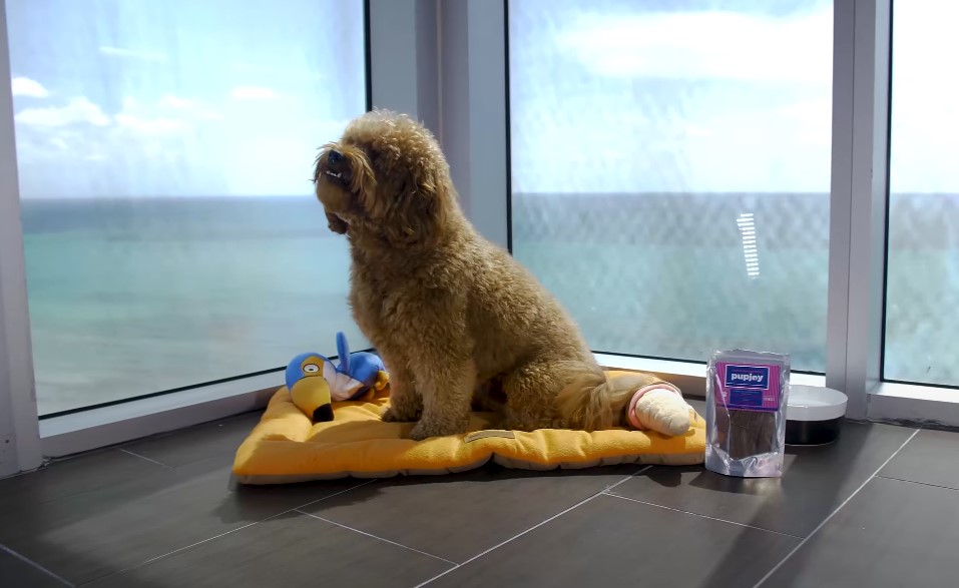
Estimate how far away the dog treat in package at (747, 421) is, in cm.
203.3
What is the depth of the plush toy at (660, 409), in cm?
217.4
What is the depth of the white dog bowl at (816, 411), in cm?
226.8
